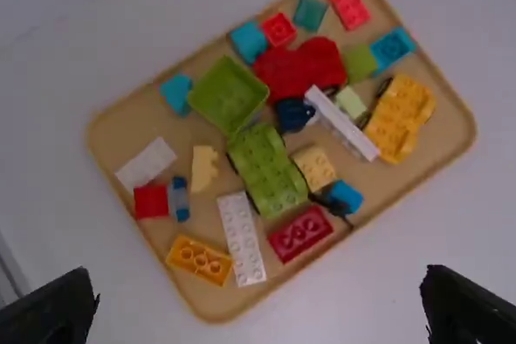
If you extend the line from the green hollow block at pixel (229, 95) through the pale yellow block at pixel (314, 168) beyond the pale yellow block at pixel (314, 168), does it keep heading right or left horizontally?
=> right
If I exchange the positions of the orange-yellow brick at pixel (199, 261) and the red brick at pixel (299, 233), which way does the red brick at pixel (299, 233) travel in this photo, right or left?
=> left
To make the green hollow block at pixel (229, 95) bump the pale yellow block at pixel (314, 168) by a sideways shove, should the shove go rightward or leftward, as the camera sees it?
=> rightward
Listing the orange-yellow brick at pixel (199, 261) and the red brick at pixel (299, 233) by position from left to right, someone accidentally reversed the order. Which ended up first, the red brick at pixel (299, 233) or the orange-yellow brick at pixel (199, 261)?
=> the red brick
